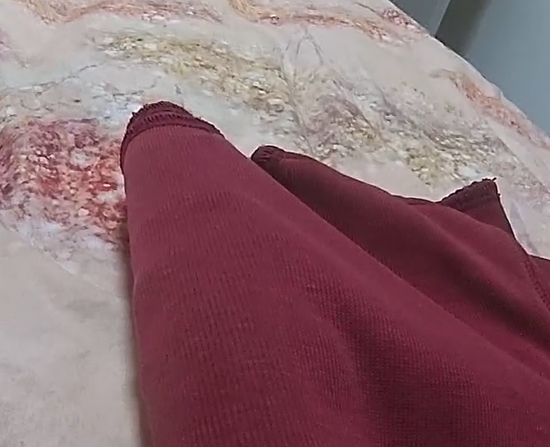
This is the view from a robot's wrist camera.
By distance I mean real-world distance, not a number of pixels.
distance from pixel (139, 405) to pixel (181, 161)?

3.4 inches.

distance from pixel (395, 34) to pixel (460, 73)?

4.7 inches.

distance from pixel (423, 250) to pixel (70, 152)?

6.7 inches.

